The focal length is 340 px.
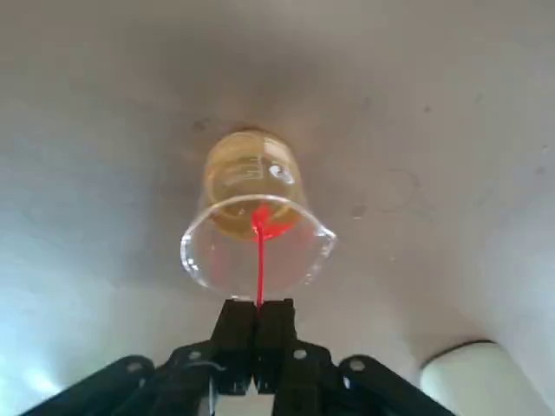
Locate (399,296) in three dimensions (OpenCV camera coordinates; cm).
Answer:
(12.9, 9.2, 36.1)

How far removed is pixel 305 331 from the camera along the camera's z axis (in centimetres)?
38.7

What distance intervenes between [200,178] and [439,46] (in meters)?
0.189

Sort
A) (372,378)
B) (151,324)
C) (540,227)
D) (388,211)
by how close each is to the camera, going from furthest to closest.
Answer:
(151,324) → (540,227) → (388,211) → (372,378)

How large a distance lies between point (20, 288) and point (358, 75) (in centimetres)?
35.4

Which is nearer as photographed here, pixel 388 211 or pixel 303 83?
pixel 303 83

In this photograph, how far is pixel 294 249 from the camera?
220 mm

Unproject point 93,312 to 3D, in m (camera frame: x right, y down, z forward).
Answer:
(-0.193, 0.104, 0.343)

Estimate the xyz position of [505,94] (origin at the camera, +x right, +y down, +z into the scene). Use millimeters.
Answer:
(161, -84, 238)

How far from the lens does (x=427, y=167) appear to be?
269 mm

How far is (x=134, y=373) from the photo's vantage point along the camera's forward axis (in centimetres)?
9.2

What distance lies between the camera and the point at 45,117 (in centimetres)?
22.6

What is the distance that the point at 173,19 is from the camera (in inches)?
7.78

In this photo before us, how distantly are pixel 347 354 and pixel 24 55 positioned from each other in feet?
1.398

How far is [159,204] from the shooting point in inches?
10.71

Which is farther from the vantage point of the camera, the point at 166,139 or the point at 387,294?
the point at 387,294

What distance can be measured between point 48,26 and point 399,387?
9.94 inches

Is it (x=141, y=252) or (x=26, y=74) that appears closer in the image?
(x=26, y=74)

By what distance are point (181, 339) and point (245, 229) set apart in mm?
211

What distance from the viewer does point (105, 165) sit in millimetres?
249

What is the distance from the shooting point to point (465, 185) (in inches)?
11.09

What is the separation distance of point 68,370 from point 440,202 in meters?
0.457

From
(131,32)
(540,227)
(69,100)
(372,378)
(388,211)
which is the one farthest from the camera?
(540,227)
